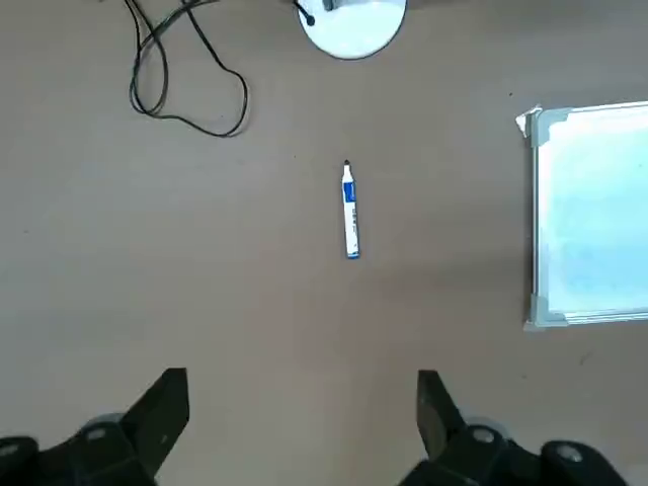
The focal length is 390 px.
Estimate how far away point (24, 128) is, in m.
0.555
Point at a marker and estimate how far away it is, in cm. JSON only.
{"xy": [347, 179], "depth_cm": 53.5}
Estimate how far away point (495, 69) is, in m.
0.513
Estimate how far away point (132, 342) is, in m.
0.598
